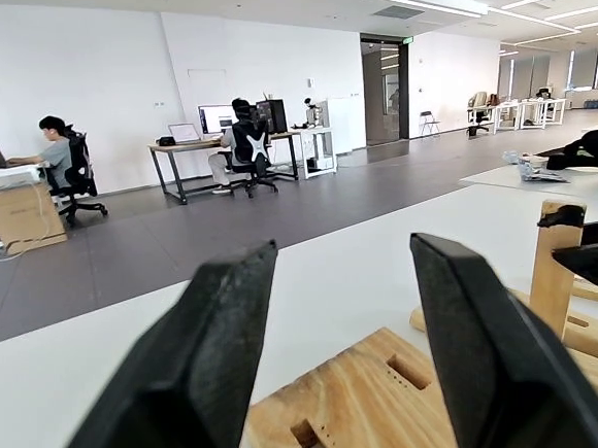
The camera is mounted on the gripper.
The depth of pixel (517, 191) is 29.5 in.
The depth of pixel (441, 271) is 2.8 in.
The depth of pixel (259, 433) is 7.9 in.
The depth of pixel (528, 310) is 2.3 in.
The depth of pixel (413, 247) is 3.6 in.
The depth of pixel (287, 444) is 7.6 in.
